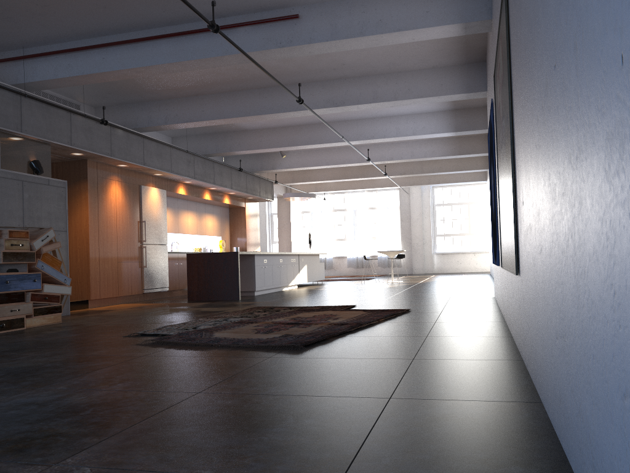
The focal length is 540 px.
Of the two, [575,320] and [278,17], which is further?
[278,17]

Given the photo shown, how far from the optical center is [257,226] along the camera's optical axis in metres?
17.6

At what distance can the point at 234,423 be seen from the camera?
98.3 inches

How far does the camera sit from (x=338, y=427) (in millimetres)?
2389

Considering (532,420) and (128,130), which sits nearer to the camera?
(532,420)

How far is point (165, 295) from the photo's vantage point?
486 inches

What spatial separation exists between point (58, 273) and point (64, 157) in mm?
3113

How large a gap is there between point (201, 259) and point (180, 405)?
27.6 feet

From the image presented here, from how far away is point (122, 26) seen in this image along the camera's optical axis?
734cm

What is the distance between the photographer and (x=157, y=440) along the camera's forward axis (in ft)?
7.54

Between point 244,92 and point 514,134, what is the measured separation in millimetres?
7415

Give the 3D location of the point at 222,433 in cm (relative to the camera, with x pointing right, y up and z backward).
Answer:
(-50, -80, -235)

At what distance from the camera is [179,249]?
47.3ft

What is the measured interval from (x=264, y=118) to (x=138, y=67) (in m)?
3.19

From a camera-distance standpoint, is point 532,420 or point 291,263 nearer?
point 532,420

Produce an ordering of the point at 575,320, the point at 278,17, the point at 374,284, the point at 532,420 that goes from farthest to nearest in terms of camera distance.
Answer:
the point at 374,284 > the point at 278,17 > the point at 532,420 > the point at 575,320

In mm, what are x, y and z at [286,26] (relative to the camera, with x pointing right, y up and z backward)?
(-665, 2832, -6968)

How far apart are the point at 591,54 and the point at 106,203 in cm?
1040

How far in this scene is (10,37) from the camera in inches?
297

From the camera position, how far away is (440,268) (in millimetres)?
23545

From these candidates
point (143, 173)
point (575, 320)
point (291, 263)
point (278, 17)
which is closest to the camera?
point (575, 320)

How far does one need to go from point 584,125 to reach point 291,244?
20.8 metres

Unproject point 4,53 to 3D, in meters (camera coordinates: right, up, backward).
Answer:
(-4.93, 2.88, -8.05)
